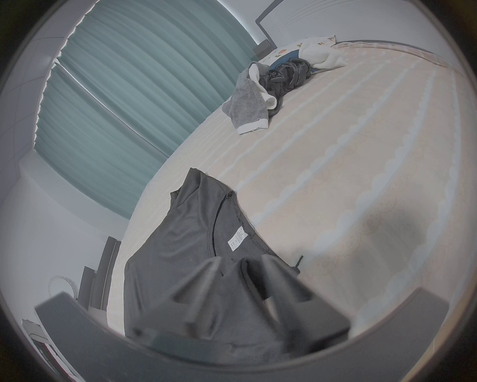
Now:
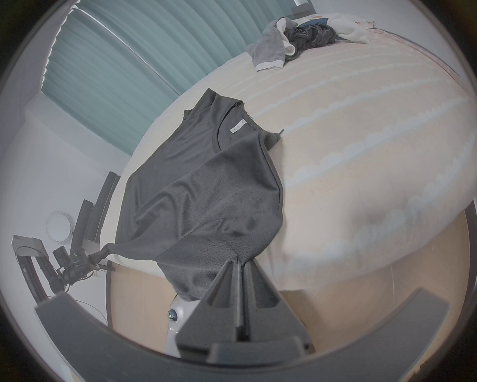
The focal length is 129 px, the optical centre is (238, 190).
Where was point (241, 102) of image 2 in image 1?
[232, 193]
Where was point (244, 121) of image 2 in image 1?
[244, 233]
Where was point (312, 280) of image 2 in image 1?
out of view
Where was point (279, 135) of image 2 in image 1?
[298, 269]
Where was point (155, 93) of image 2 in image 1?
[144, 157]
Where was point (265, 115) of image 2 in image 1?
[270, 223]
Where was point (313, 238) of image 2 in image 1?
out of view
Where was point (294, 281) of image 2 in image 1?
out of view
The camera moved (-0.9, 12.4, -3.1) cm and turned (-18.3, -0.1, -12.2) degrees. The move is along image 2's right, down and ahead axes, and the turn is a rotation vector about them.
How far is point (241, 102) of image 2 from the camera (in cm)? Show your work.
Match in image 1: (232, 193)
Lens distortion: too large to triangulate
Estimated depth ≈ 25.0 cm
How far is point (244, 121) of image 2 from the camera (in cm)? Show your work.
Match in image 1: (244, 233)
Lens distortion: too large to triangulate
Estimated depth ≈ 20.9 cm
